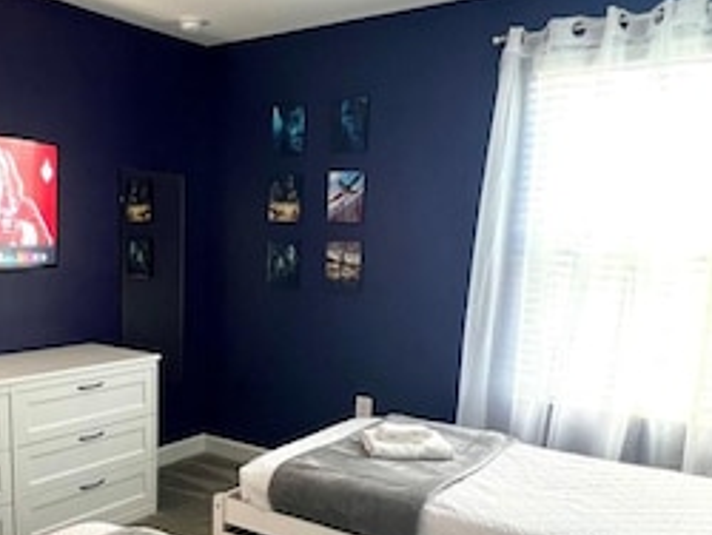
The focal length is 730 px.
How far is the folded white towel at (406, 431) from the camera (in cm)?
285.7
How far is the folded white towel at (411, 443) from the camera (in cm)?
275.4
